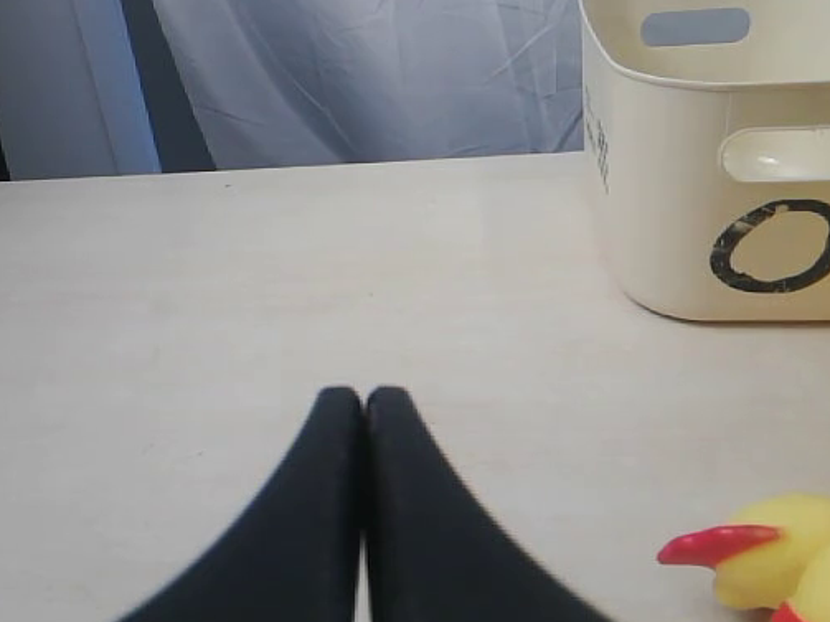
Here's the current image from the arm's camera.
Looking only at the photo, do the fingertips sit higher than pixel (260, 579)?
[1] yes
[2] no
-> [1]
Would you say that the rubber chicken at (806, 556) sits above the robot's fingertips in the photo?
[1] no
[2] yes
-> [1]
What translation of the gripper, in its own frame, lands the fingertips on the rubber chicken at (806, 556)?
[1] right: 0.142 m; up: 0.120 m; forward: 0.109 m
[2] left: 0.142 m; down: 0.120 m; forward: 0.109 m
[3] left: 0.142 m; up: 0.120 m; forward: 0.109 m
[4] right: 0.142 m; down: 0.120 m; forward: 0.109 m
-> [4]
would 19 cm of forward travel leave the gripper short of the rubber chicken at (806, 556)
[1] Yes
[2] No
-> [2]
